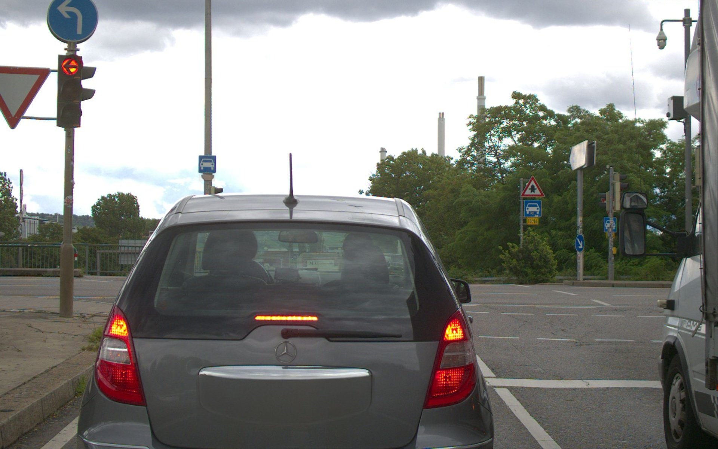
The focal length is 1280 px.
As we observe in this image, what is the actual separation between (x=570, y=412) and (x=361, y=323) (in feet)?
15.2

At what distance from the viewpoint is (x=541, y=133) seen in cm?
7241

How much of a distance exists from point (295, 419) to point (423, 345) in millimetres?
592

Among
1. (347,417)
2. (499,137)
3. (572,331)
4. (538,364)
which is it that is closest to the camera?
(347,417)

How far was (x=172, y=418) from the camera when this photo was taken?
506 cm

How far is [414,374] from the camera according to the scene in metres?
5.11

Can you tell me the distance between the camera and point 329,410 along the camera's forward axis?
5158 mm

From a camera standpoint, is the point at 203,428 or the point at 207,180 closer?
the point at 203,428

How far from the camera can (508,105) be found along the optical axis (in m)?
74.0

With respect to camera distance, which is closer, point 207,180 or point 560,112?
point 207,180

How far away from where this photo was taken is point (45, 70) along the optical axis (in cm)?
1540

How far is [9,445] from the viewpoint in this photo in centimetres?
759

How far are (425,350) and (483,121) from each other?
71898 millimetres

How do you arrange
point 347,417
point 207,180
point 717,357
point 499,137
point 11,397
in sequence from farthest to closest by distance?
point 499,137 → point 207,180 → point 11,397 → point 717,357 → point 347,417

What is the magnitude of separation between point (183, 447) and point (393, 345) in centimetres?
92

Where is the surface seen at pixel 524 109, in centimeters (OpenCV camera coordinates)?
(961, -630, 7324)

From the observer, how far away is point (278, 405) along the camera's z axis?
200 inches

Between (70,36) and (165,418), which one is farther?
(70,36)

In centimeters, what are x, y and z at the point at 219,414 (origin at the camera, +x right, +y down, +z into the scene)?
(-54, 76, 504)

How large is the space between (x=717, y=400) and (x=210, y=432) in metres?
3.23

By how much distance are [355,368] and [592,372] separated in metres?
7.71

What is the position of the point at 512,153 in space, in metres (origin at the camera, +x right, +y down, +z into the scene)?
(9.14, -3.88, 75.22)

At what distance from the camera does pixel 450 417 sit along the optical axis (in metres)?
5.10
